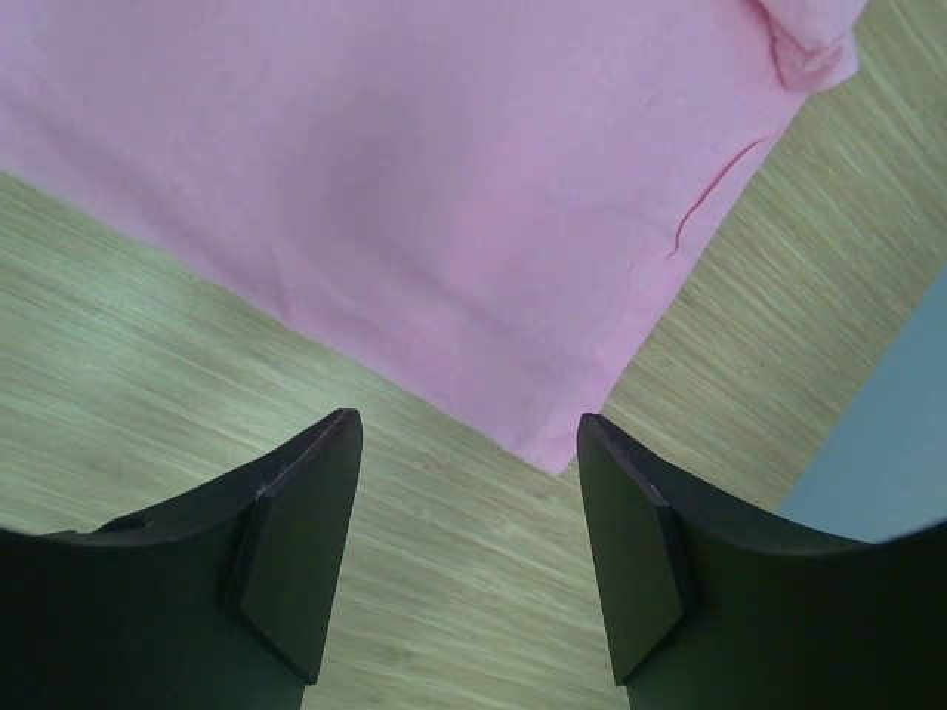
Query: Straight-line distance, gripper fingertips to the pink cloth at (471, 193)?
Result: about 127 mm
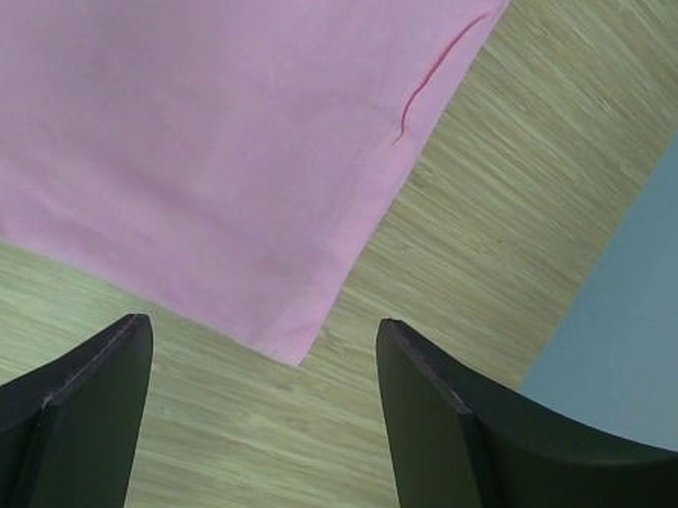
Query: Straight-line distance, gripper fingertips to the pink cloth at (155, 88)?
Result: about 130 mm
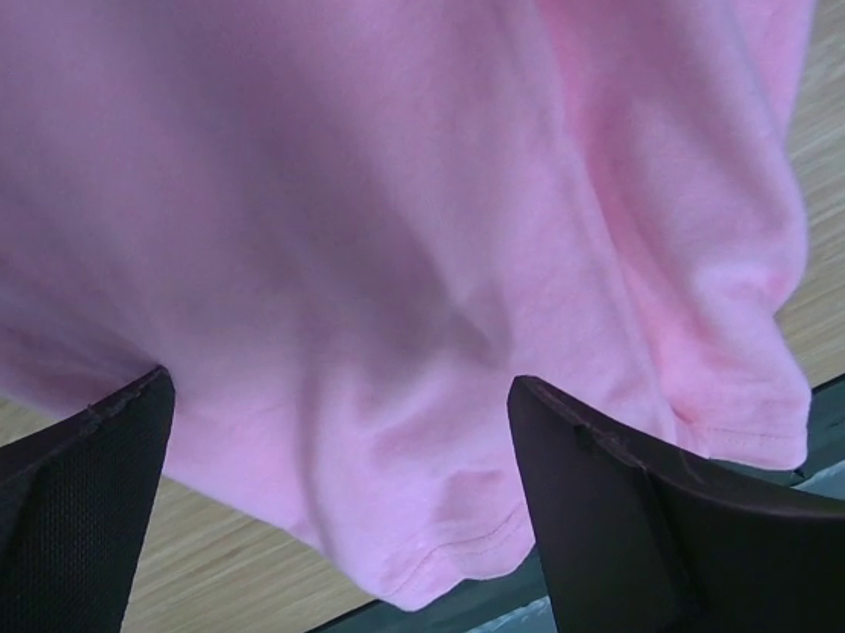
Query: Straight-line distance, gripper fingertips to the pink cloth at (351, 180)?
Result: about 51 mm
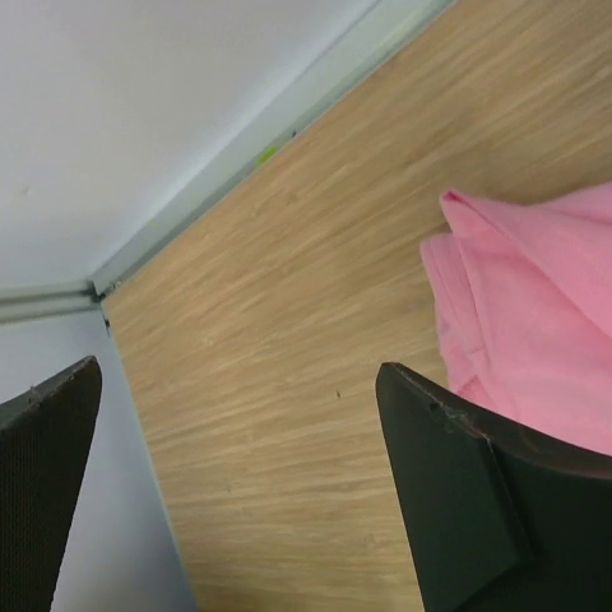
Query: Straight-line distance, gripper fingertips to the pink cloth at (547, 290)?
Result: about 138 mm
